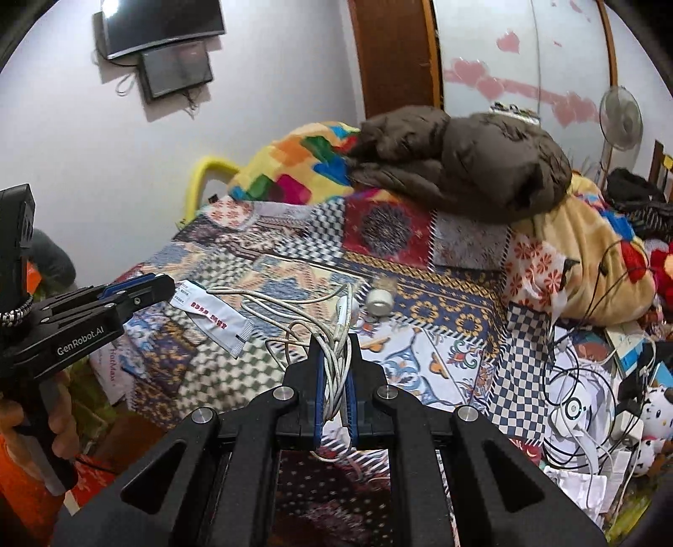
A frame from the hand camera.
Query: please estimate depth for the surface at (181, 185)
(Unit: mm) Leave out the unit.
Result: 1183
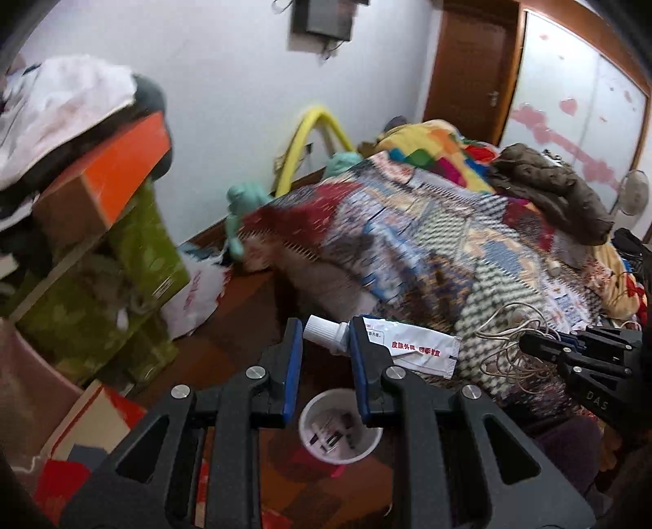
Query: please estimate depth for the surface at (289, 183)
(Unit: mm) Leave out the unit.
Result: 1243
